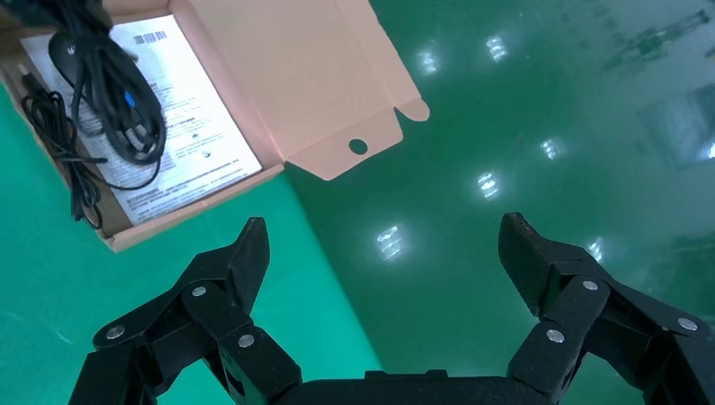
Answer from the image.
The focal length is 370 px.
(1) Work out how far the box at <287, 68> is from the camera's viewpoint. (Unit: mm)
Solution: approximately 442 mm
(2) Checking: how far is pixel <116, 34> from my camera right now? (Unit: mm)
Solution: approximately 394 mm
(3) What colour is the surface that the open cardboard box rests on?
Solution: Bright green
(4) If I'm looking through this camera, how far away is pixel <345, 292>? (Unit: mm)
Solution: approximately 466 mm
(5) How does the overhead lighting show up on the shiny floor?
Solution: It shows up as several bright white reflections scattered across the floor.
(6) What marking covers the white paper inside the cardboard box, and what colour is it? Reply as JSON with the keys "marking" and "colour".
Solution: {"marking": "printed text", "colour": "black"}
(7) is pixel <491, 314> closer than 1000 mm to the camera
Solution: yes
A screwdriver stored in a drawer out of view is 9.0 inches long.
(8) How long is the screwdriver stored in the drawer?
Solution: 9.0 inches
